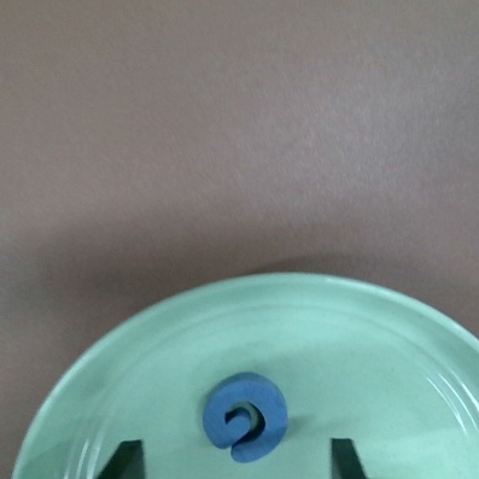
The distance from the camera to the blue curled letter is 17.5 cm.
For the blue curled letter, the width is 3.3 cm.
